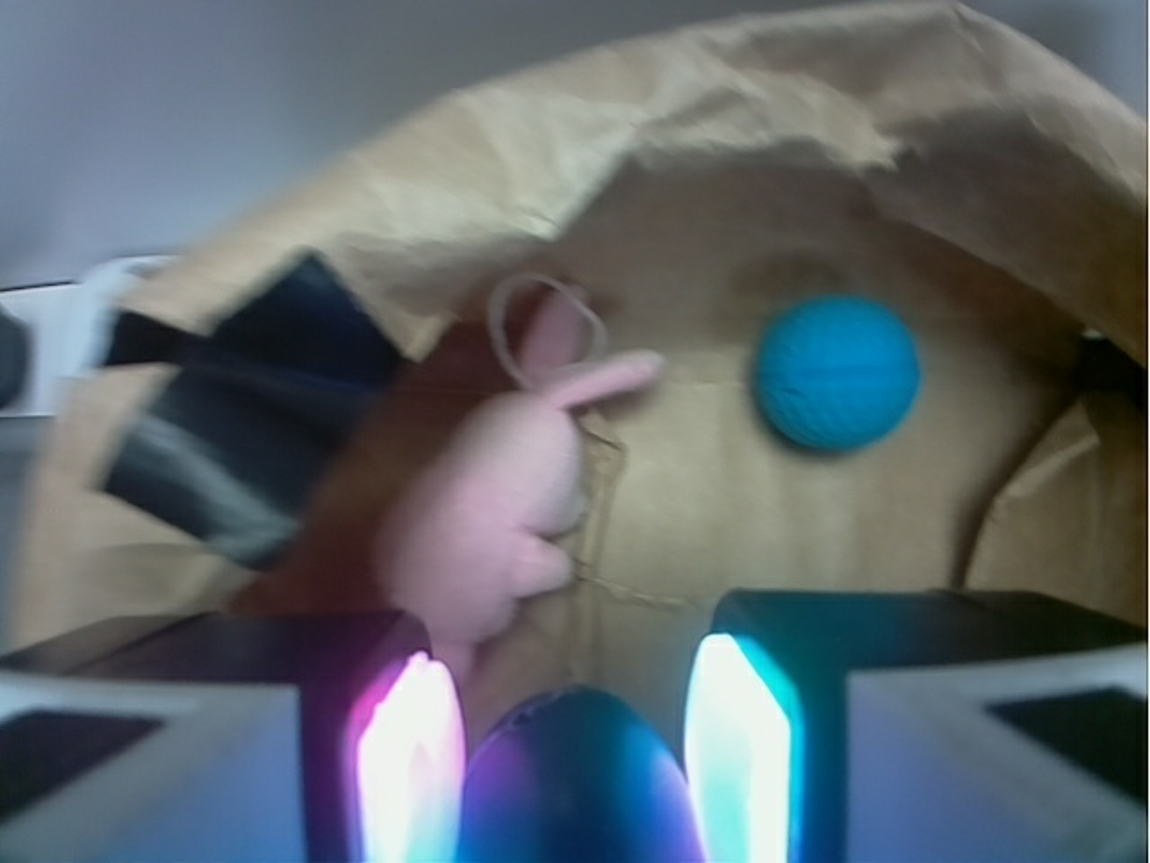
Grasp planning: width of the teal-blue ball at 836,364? approx. 3.8 cm
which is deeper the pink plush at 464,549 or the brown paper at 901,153 the pink plush
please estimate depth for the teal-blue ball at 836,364 approx. 13.7 cm
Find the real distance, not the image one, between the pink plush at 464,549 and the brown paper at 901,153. approx. 11.5 cm
